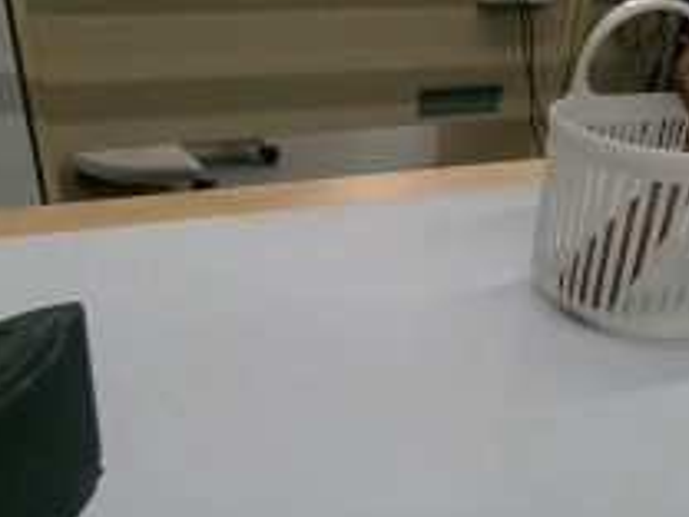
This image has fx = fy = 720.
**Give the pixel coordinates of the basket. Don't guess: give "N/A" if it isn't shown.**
(670, 227)

